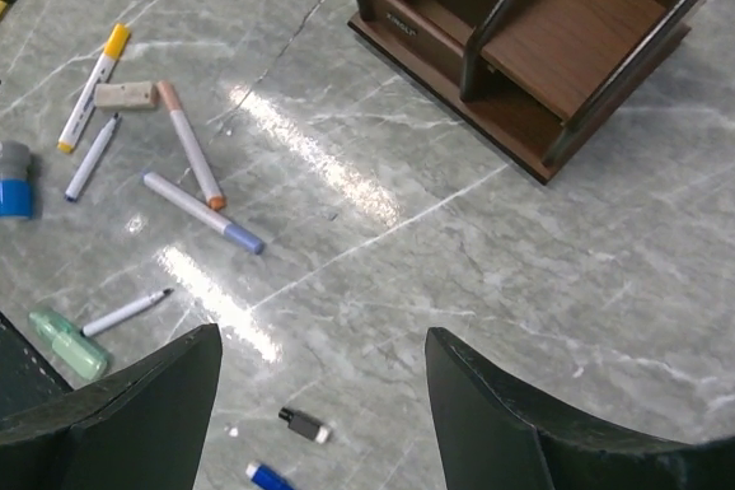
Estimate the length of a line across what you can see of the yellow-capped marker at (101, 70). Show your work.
Actual size ≈ 12.5 cm
Edges: (62, 151), (124, 25)
Size in the image = √((124 - 62)² + (151 - 25)²) = 140 px
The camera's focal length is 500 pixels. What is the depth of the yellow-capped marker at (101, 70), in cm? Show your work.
Distance from the camera = focal length × actual size / size in the image = 500 × 12.5 / 140 = 44.6 cm
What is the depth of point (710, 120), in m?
0.352
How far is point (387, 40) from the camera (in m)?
0.383
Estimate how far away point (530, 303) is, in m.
0.364
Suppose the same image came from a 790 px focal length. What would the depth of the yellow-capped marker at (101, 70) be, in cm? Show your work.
Distance from the camera = focal length × actual size / size in the image = 790 × 12.5 / 140 = 70.5 cm
